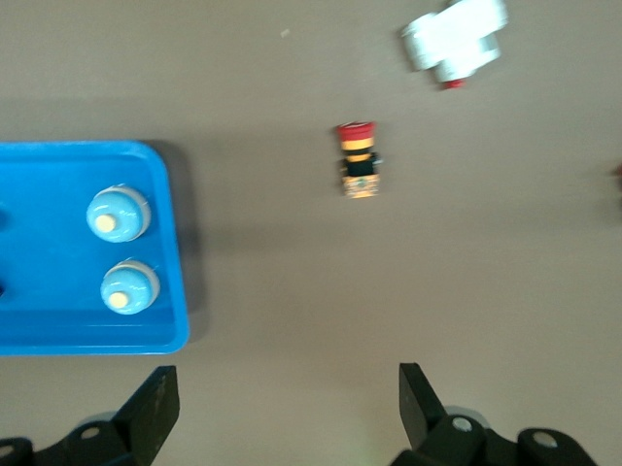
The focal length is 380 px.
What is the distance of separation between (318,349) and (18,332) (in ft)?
1.289

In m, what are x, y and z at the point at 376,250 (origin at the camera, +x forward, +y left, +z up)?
(0.458, -0.077, -0.020)

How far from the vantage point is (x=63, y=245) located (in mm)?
456

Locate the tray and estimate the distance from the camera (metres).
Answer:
(86, 340), 0.478 metres

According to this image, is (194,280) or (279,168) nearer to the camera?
(279,168)

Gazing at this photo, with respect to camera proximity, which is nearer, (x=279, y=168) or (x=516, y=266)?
(x=279, y=168)

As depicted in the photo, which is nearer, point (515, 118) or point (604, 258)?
point (515, 118)

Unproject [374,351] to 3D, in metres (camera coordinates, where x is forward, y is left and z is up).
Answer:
(0.506, -0.083, -0.159)

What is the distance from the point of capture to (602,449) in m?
0.562

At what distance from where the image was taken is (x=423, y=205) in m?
0.438

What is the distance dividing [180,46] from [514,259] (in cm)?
45.2

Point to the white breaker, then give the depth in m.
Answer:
[455, 40], 0.350 m

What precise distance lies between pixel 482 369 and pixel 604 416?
20.6 centimetres

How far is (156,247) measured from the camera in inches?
17.93

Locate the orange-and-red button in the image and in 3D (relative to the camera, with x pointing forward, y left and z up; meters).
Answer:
[359,160], at (0.396, -0.048, 0.078)

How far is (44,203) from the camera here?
1.439 ft

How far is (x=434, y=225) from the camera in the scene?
17.58 inches

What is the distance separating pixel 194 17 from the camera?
0.375 m

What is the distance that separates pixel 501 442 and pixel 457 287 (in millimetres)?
392

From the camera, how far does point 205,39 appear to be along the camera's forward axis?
0.382 metres
